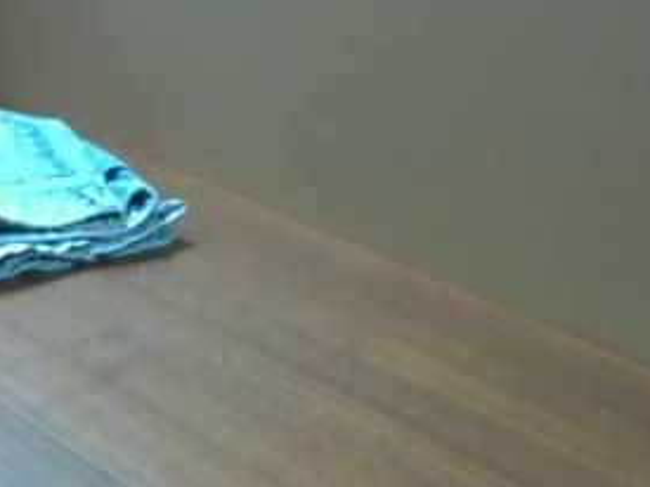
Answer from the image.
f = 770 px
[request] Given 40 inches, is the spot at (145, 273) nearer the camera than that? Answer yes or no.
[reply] Yes.
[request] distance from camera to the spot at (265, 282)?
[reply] 62.9 centimeters.
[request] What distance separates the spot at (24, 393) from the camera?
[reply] 44.1 centimeters.
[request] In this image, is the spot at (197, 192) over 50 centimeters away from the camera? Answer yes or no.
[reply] Yes.
